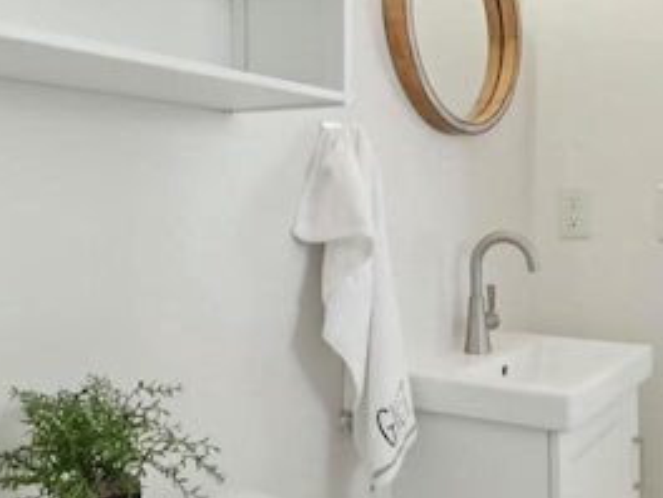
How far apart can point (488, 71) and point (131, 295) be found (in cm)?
101

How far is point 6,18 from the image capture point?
0.95m

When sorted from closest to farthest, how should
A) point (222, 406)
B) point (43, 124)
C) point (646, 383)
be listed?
point (43, 124)
point (222, 406)
point (646, 383)

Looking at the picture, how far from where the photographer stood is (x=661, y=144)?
169 centimetres

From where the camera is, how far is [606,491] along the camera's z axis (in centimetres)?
143

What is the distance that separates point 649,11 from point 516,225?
592 millimetres

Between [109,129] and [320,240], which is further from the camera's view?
[320,240]

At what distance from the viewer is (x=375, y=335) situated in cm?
133

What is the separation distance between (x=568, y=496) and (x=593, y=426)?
138 millimetres

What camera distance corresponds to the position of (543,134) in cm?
190

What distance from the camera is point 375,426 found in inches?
51.8

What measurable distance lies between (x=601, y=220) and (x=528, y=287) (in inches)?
10.2

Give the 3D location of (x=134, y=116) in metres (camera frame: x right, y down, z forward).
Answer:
(-0.24, -0.17, 1.10)

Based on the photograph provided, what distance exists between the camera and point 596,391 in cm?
134

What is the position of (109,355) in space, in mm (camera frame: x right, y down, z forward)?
(-267, 132, 1095)

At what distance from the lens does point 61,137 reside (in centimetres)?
102

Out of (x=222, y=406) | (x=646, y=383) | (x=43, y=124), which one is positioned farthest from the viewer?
(x=646, y=383)

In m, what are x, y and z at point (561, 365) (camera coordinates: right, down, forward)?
(0.48, 0.24, 1.59)

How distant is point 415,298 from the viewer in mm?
1616

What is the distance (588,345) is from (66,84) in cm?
116

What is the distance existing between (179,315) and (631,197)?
1084 millimetres

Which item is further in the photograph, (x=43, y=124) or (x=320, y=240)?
(x=320, y=240)

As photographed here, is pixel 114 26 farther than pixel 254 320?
No
